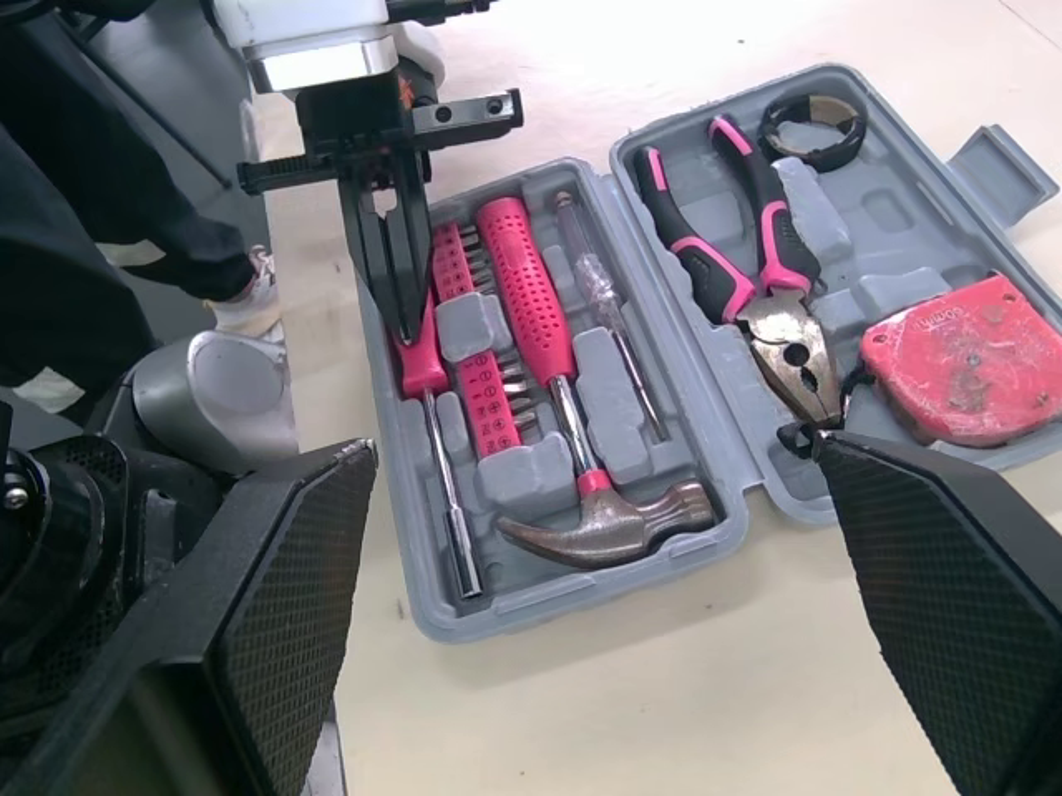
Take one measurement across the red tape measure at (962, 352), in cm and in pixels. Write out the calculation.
Actual size ≈ 5.7 cm
Edges: (939, 296), (1002, 444)
Size in the image = √((1002 - 939)² + (444 - 296)²) = 161 px
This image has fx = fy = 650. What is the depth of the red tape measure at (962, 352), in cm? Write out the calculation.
Depth = focal length × actual size / size in the image = 650 × 5.7 / 161 = 23.0 cm
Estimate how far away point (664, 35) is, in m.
0.362
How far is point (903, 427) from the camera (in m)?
0.225
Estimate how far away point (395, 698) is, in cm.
22.1
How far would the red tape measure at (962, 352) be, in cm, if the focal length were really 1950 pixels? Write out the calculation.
Depth = focal length × actual size / size in the image = 1950 × 5.7 / 161 = 69.0 cm
